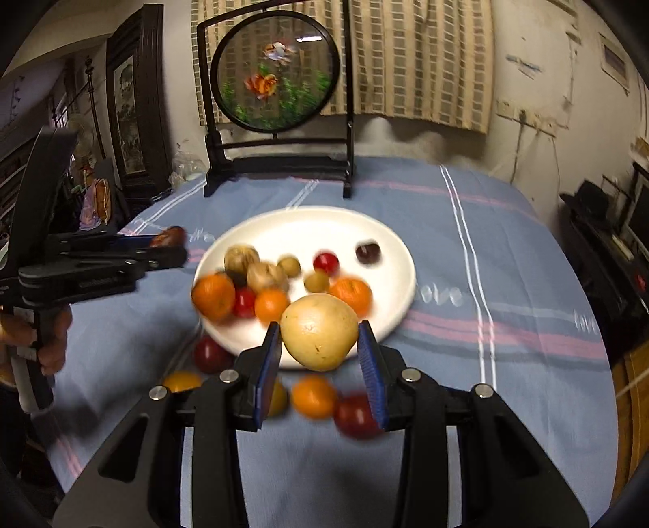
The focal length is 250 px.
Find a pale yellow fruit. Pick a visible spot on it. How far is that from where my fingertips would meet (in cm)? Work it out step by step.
Where the fingertips would meet: pixel (323, 334), depth ≈ 12.9 cm
Pale yellow fruit: pixel (319, 331), depth ≈ 10.4 cm
Ahead = object depth − fingertip depth = 10.4 − 12.9 = -2.5 cm
Right of the fingertips ≈ -0.2 cm
Down from the fingertips ≈ -0.8 cm
Total distance = √(ahead² + right² + down²) = √((-2.5)² + (-0.2)² + (-0.8)²) = 2.6 cm
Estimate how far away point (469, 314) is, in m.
0.237
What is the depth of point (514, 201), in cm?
42.8
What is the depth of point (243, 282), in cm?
26.2
